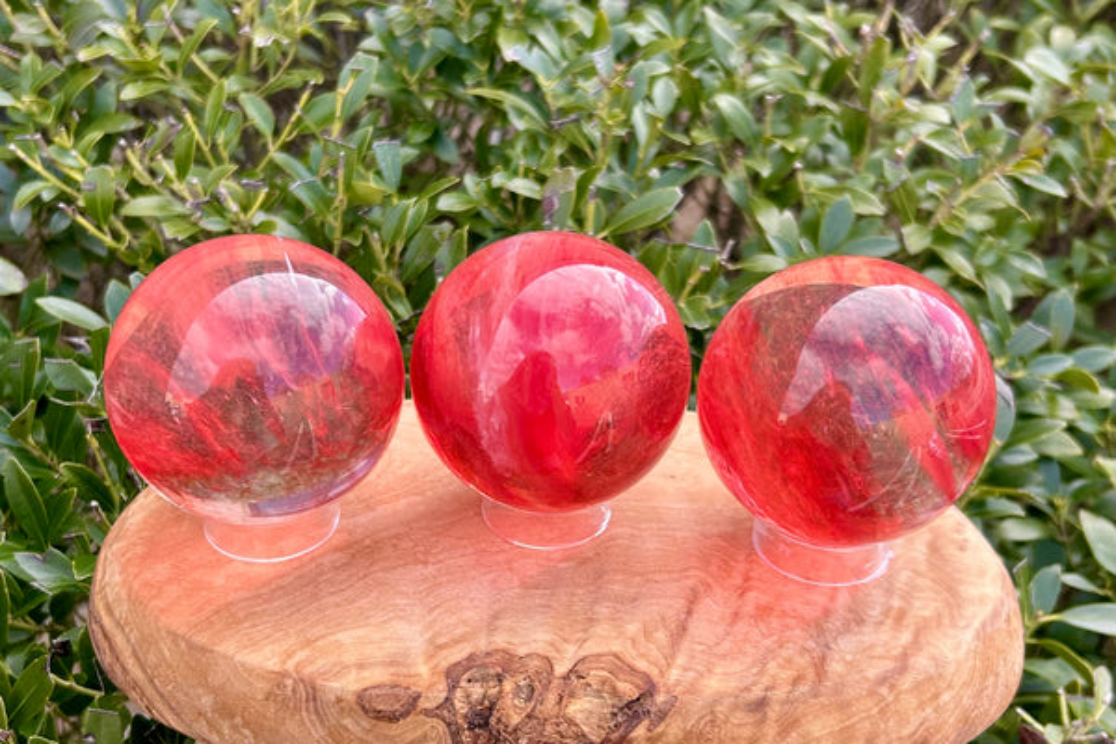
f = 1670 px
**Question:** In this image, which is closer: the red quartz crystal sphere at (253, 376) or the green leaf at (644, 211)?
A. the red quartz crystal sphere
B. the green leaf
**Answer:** A

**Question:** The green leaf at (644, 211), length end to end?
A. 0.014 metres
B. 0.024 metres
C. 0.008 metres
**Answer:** B

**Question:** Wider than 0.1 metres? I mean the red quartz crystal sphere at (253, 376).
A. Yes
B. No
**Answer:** B

